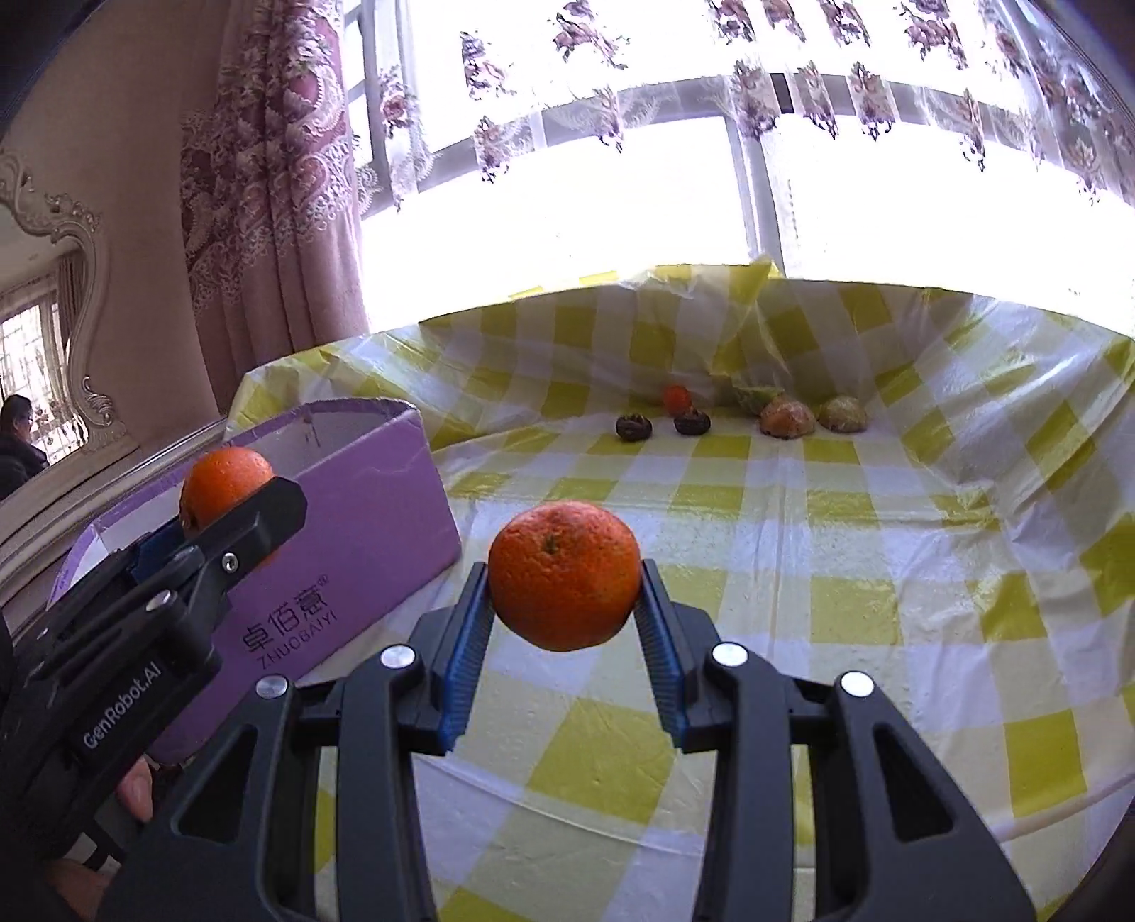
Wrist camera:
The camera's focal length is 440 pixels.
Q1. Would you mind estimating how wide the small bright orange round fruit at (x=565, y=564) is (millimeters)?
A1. 38 millimetres

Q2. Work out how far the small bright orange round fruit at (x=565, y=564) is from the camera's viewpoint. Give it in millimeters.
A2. 100 millimetres

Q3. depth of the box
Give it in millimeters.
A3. 265 millimetres

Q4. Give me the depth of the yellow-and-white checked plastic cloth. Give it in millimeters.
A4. 150 millimetres

